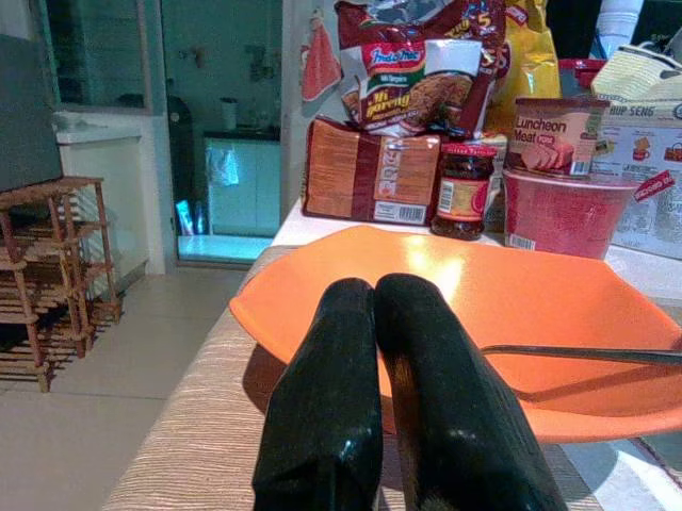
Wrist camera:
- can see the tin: yes
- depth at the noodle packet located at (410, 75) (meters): 0.508
